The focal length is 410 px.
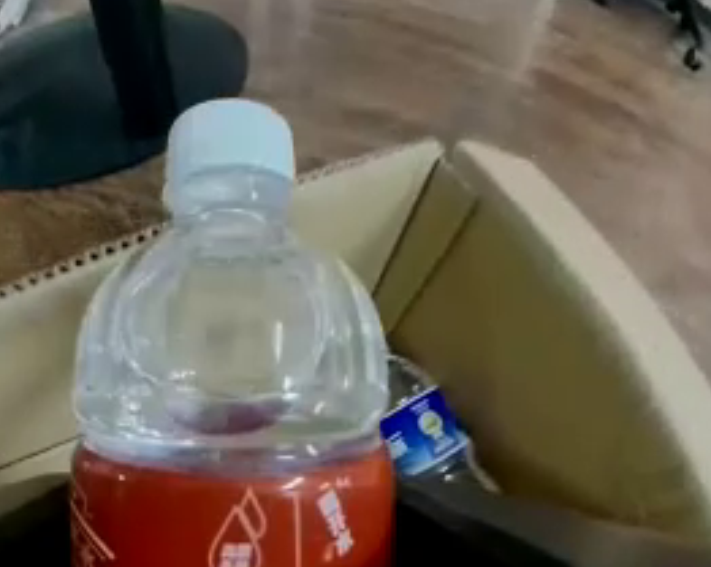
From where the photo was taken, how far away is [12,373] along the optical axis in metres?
0.17

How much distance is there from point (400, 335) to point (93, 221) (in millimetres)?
358

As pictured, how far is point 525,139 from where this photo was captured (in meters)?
0.62

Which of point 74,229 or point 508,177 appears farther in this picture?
point 74,229

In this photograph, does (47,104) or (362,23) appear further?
(362,23)

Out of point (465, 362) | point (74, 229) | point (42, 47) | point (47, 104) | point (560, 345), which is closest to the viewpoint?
point (560, 345)

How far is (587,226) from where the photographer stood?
301 mm

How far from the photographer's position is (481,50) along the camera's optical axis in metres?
0.77

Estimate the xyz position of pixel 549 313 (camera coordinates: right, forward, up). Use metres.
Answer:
(0.102, 0.217, -0.015)

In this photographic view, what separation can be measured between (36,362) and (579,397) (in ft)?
0.96

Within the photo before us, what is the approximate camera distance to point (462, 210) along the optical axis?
240mm

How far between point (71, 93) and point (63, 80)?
56 millimetres

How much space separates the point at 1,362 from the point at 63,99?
1.803ft

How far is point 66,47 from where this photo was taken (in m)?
0.57

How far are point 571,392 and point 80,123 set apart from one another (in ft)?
2.08

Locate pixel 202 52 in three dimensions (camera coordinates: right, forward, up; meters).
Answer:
(-0.239, 0.599, 0.396)

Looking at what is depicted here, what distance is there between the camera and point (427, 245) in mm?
278

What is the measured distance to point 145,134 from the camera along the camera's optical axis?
1.534 feet

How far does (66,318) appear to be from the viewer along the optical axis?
0.16m

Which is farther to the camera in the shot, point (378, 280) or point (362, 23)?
point (362, 23)

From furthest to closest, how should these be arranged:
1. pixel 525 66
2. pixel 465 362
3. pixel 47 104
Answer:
pixel 525 66 → pixel 47 104 → pixel 465 362

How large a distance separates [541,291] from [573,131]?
59.4 cm

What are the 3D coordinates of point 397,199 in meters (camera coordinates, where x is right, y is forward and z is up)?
(0.026, 0.250, 0.050)
